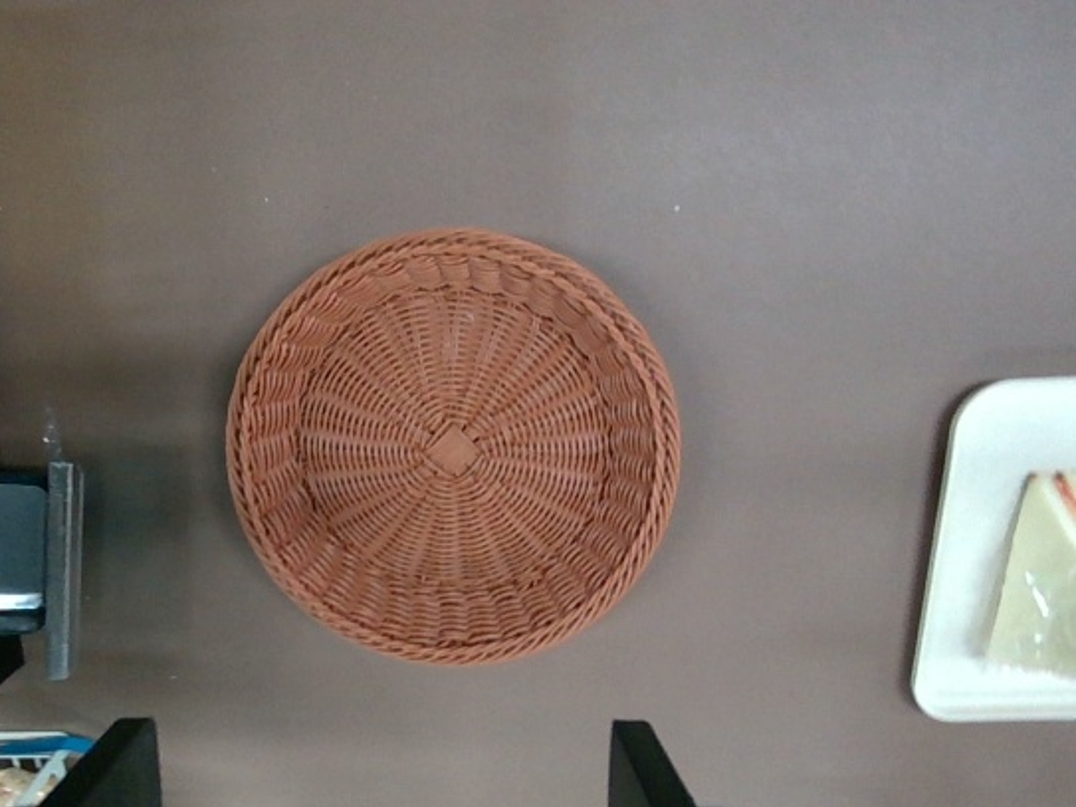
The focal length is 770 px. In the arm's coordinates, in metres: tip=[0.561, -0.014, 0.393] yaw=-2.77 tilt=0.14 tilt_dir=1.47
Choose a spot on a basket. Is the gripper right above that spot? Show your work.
Basket: pixel (452, 427)
Going straight down, the gripper lands at: (460, 404)
Offset right in the picture: about -0.006 m
Offset up in the picture: about -0.016 m
Picture right, in the arm's axes = (cos(yaw), sin(yaw)) = (cos(-2.77), sin(-2.77)) = (-0.932, -0.363)
Picture up, in the arm's axes = (-sin(yaw), cos(yaw)) = (0.363, -0.932)
Move = offset right * picture right + offset up * picture up = -0.006 * (-0.932, -0.363) + (-0.016) * (0.363, -0.932) = (0.000, 0.017) m
New position = tip + move = (0.561, -0.014) + (0.000, 0.017) = (0.561, 0.003) m
Distance to move = sqrt(0.000^2 + 0.017^2) = 0.017 m
Lined up (within 0.02 m)? 0.017 < 0.02, so yes
